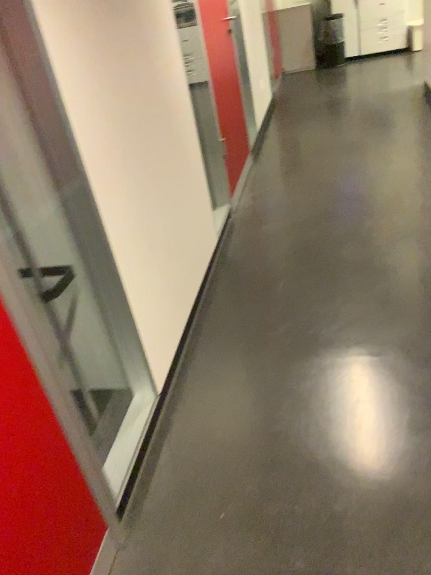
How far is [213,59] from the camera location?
3280 mm

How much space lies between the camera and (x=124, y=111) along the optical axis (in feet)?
6.03

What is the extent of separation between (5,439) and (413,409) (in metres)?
1.30

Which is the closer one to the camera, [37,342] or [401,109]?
[37,342]

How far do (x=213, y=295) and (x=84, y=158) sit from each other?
1235 mm

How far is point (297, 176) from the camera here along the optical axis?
149 inches

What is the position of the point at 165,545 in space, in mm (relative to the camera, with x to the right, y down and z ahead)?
(-142, 739, 1516)

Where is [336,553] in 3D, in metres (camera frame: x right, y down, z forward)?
(0.32, 0.70, 1.41)

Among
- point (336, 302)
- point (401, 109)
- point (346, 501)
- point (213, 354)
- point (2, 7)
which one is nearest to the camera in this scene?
point (2, 7)

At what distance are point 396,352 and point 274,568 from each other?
3.16ft

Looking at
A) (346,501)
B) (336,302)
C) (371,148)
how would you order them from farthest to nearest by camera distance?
1. (371,148)
2. (336,302)
3. (346,501)

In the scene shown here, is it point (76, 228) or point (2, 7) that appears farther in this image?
point (76, 228)

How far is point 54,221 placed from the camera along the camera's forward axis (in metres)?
1.61

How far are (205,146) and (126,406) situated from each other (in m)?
1.79

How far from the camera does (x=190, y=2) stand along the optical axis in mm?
3060

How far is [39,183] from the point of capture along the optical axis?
1.57m

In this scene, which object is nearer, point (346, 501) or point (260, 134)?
point (346, 501)

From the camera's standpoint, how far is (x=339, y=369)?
79.1 inches

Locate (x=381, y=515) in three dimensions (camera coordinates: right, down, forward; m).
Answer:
(0.46, 0.63, 1.48)

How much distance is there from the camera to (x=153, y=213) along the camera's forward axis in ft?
6.86

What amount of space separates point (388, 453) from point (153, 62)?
69.5 inches

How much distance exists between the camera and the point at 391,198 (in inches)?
125

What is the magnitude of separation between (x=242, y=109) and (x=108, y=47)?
3059 mm
